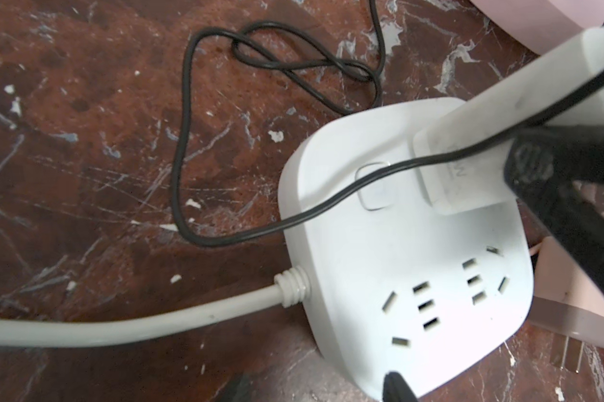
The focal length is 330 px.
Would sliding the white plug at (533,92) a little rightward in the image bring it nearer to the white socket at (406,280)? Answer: No.
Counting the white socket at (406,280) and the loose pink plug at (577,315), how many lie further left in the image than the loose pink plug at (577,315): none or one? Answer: One.
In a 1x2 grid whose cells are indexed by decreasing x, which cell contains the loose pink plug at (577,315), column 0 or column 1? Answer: Column 0.
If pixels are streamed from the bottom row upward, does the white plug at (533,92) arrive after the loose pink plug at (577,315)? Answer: Yes.
